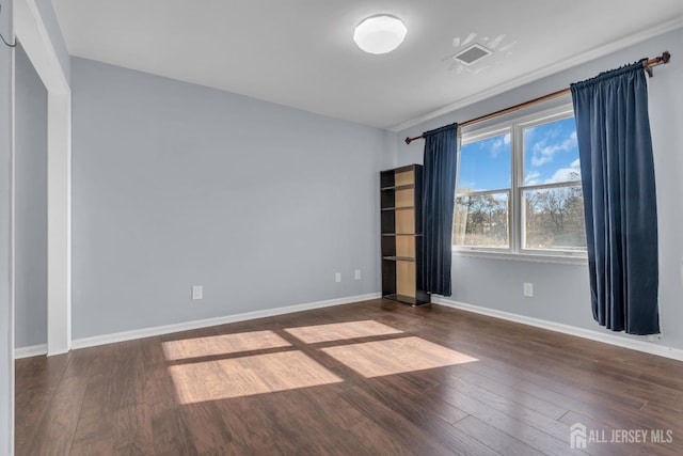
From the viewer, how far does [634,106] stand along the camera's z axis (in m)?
2.44

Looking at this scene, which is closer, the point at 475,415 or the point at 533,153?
the point at 475,415

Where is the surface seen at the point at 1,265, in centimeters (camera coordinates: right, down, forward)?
(-122, 13, 117)

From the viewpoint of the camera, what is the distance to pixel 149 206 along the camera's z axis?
9.86 feet

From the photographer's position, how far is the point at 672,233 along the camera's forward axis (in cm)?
236

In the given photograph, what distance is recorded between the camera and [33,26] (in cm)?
177

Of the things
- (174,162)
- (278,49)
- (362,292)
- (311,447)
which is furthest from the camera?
(362,292)

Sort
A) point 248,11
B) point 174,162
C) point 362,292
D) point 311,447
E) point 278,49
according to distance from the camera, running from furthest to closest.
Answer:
point 362,292, point 174,162, point 278,49, point 248,11, point 311,447

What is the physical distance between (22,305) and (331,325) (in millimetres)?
2525

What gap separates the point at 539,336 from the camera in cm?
286

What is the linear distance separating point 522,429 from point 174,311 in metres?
2.91

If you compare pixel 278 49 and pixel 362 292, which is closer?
pixel 278 49

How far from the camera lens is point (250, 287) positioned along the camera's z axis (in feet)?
11.6

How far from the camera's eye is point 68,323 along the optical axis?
2596mm

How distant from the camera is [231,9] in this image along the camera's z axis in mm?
2162

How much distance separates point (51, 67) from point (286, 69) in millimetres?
1704

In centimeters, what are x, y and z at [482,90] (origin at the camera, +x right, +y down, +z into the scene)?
(151, -147, 345)

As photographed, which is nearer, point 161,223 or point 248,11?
point 248,11

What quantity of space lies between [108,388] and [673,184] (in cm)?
409

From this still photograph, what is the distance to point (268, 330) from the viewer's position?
3127 millimetres

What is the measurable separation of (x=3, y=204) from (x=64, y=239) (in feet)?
5.39

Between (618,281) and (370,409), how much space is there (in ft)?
7.05

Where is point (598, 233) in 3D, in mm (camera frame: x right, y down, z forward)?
(2045, 43, 2582)
